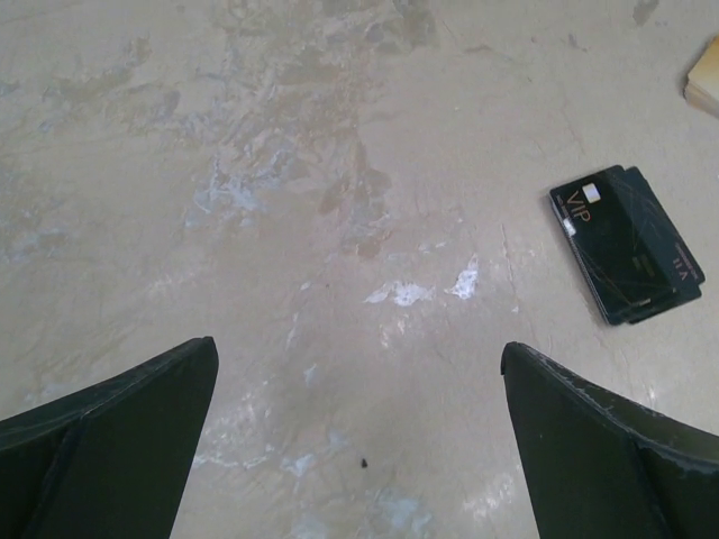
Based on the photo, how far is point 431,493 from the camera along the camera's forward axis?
0.265 meters

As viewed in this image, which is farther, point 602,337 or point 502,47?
point 502,47

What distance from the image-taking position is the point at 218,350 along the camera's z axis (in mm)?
278

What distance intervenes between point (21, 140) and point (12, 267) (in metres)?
0.079

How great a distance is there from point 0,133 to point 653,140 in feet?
1.367

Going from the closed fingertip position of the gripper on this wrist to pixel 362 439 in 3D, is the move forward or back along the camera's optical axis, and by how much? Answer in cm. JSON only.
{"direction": "forward", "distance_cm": 12.2}

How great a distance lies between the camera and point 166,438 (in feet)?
0.377

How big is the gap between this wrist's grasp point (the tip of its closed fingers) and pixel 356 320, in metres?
0.136

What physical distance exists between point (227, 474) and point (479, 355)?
0.156 meters

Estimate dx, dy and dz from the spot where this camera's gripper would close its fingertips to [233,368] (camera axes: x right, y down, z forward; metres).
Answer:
(-0.071, 0.031, 0.128)

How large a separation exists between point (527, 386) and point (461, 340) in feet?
0.535

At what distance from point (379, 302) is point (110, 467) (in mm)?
204

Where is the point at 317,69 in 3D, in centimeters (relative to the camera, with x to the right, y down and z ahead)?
(-2.7, -13.1, 31.8)

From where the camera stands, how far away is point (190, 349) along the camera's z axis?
131mm

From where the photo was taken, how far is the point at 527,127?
12.41 inches

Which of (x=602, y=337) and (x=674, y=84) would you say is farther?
(x=674, y=84)

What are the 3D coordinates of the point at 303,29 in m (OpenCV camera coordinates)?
(-0.037, -0.160, 0.324)

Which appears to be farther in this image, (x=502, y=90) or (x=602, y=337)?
(x=502, y=90)

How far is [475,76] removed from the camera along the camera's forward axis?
0.322 m

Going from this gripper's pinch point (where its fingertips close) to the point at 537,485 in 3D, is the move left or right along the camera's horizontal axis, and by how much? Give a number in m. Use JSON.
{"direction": "right", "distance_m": 0.043}

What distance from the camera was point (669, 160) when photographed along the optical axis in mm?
314

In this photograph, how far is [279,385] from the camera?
275 mm

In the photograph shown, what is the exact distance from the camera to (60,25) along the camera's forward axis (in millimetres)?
318

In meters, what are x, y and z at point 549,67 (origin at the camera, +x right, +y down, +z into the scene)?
(0.131, -0.139, 0.325)

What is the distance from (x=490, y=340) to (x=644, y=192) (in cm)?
14.3
